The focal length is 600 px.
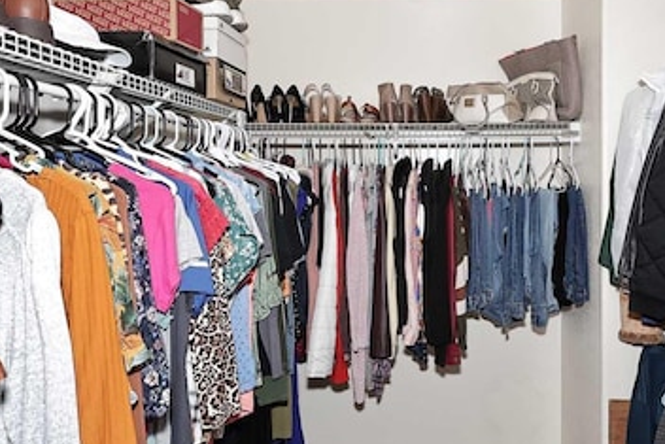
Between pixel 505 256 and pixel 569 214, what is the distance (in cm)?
34

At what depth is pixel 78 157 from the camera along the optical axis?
1.37m

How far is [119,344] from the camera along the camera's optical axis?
45.8 inches

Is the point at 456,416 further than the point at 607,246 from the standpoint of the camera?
Yes

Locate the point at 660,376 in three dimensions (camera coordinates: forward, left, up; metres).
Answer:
(2.03, -1.17, -0.56)

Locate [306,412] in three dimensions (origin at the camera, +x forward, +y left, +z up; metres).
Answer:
(3.33, 0.11, -1.00)

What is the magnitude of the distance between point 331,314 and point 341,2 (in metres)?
1.62

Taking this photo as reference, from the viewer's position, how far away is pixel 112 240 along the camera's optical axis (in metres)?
1.23

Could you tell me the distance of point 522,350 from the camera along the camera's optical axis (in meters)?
3.08

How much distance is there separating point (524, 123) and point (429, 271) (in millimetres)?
788

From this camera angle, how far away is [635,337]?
82.9 inches

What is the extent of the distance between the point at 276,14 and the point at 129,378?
2.41m

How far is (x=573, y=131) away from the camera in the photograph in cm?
266

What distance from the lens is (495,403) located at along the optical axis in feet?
10.3

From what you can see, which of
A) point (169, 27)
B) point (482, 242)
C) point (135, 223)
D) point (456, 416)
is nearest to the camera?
point (135, 223)

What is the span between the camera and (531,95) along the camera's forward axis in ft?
8.66

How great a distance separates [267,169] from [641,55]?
4.99 ft

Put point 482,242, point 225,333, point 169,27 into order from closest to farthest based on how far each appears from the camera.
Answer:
1. point 225,333
2. point 169,27
3. point 482,242

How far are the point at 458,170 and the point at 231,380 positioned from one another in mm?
1723

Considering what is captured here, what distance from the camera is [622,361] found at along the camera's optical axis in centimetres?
230

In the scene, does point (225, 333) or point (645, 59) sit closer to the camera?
point (225, 333)

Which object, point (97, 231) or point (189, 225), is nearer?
point (97, 231)

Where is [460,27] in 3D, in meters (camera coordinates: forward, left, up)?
(3.04, -0.67, 1.02)
